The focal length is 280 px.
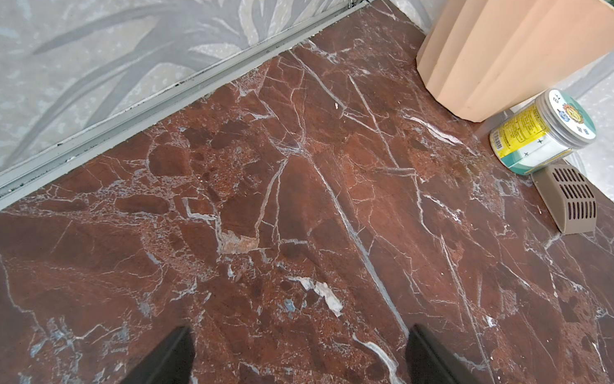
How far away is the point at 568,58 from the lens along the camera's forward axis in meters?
0.314

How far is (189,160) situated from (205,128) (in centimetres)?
3.8

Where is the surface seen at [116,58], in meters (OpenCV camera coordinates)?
(-0.182, -0.119, 0.255)

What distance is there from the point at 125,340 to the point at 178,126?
0.564 ft

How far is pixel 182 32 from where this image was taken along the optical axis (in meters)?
0.294

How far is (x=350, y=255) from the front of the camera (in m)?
0.274

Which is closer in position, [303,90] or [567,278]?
[303,90]

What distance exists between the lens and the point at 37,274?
185 millimetres

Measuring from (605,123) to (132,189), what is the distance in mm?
684

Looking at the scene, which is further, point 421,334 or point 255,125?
point 255,125

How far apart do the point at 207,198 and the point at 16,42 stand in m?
0.169

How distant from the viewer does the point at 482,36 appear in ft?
1.088

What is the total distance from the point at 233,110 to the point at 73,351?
223 millimetres

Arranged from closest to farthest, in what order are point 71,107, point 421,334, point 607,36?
point 421,334 → point 71,107 → point 607,36

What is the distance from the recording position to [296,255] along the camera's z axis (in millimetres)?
255

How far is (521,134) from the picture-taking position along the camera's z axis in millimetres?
389

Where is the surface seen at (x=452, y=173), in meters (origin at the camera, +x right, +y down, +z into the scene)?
(0.192, -0.023, 0.374)

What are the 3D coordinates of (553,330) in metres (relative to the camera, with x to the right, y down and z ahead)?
(0.277, 0.145, 0.326)

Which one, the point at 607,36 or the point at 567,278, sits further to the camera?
the point at 567,278

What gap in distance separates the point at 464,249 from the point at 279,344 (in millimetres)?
234

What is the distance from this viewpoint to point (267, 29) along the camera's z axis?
41.1 cm

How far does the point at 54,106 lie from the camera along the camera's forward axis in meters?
0.239

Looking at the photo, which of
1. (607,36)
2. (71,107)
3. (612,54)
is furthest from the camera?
(612,54)
